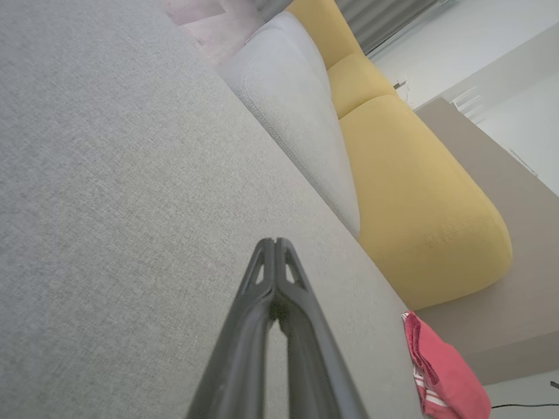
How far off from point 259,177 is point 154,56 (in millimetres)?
168

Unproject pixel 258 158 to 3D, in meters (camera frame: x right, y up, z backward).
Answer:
(-0.027, 0.066, -0.375)

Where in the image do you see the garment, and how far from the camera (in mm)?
[445,372], 488 mm

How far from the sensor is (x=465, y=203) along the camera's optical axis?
779mm

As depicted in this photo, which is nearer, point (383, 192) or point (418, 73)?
point (383, 192)

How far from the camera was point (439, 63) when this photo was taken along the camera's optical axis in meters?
2.07

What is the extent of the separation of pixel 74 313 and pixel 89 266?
26 mm

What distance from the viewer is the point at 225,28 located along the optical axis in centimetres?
186.7

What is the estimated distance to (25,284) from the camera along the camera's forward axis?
0.13 m

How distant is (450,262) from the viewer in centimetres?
78.1

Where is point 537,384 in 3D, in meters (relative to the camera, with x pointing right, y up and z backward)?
(0.785, -0.531, -0.815)

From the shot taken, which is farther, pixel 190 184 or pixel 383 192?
pixel 383 192

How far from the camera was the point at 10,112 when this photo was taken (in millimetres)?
154

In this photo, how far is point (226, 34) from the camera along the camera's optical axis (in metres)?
1.81

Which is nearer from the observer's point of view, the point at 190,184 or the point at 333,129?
the point at 190,184

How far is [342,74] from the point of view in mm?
2241

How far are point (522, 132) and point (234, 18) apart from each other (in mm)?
2020

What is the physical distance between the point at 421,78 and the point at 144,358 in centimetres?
244.5
